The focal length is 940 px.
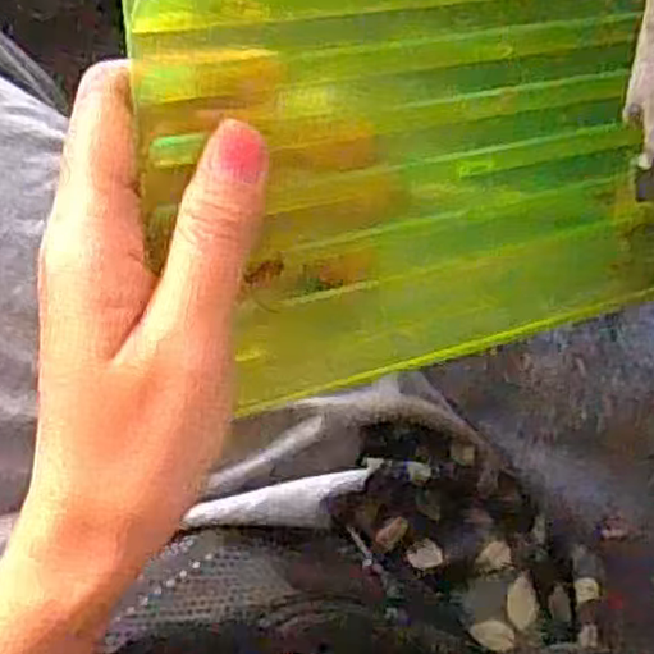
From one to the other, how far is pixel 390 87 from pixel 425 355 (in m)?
0.10

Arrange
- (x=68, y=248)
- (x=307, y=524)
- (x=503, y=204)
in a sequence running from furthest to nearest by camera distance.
(x=307, y=524)
(x=503, y=204)
(x=68, y=248)

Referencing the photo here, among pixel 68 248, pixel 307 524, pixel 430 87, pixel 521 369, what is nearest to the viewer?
pixel 68 248

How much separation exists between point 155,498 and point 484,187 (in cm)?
14.3

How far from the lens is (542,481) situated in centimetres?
54.4

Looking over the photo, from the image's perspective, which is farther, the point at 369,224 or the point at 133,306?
the point at 369,224

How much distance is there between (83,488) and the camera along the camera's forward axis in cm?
23.6

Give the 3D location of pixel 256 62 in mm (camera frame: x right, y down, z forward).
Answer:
(-18, -68, 247)

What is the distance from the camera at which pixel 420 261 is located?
12.02 inches

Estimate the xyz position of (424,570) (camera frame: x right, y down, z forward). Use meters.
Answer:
(0.044, 0.110, 0.419)

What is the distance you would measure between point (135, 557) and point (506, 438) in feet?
1.10

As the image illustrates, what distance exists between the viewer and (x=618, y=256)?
34.2 centimetres

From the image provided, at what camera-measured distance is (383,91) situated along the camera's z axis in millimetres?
270

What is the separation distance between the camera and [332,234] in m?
0.28

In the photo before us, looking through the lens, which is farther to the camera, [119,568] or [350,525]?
[350,525]

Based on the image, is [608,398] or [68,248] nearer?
[68,248]

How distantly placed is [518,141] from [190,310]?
12.4 centimetres

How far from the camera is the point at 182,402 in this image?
0.23 meters

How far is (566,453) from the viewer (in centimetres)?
54.7

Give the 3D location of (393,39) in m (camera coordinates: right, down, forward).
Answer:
(0.018, -0.078, 0.262)

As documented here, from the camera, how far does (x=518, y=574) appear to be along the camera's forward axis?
428 mm

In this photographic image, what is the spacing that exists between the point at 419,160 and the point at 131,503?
132 mm
